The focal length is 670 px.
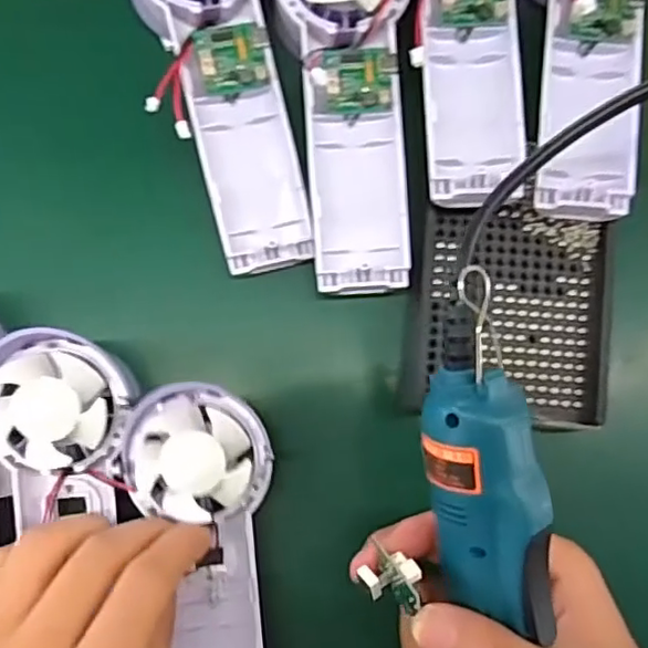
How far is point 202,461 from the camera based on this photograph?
0.888ft

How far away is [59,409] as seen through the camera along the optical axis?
0.883 ft

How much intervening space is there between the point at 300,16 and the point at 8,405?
0.701 ft

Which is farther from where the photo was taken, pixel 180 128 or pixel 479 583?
pixel 180 128

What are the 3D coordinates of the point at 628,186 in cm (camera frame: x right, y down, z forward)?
(13.3, -5.8, 30.6)

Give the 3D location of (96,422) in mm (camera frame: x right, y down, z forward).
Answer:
(-95, 42, 271)

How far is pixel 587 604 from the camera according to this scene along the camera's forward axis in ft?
0.837

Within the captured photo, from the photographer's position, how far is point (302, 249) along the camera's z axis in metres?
0.319

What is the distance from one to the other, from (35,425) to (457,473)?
170 mm

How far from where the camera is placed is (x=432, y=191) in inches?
12.03

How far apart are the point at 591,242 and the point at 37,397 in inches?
10.26

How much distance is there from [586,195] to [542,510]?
0.489 ft

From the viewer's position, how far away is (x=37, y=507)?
0.282m

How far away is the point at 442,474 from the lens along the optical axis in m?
0.231

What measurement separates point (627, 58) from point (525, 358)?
0.469ft

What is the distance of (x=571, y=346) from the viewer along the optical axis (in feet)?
1.059

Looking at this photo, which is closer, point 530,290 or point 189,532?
point 189,532

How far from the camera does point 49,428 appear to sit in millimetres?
269

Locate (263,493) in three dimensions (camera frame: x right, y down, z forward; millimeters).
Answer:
(-27, 76, 288)

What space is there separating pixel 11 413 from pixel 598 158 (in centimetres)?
28.1

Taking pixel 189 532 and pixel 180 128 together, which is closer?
pixel 189 532
